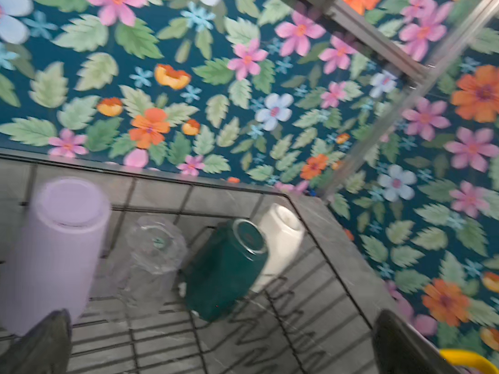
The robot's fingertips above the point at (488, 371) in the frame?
yes
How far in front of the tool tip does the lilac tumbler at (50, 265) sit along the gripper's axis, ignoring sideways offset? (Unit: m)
0.12
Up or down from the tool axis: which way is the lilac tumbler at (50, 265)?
down
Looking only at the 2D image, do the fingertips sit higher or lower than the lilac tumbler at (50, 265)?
lower
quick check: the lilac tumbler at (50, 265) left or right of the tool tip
left
